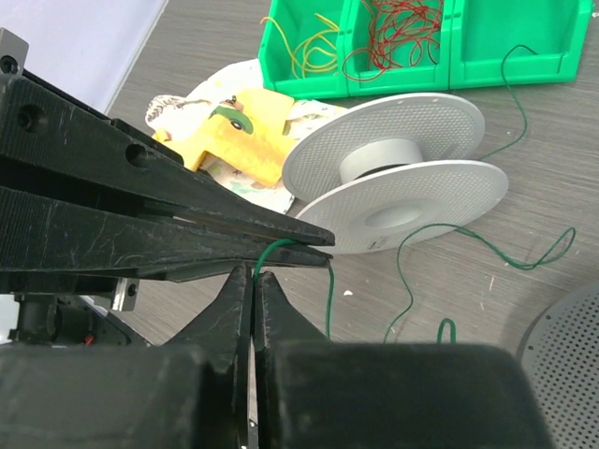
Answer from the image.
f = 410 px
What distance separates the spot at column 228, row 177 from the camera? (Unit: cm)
The distance between the lens and the spot at column 228, row 177 is 60.1 cm.

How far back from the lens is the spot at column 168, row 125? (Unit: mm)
The camera is separated from the spot at column 168, row 125 by 668 mm.

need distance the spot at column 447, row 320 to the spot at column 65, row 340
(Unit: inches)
The 3D distance between the spot at column 447, row 320 and the spot at column 65, row 340 comes to 20.4 in.

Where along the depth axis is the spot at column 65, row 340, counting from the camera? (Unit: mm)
The spot at column 65, row 340 appears at a camera distance of 558 mm.

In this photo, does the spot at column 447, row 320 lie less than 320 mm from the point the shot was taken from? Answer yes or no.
No

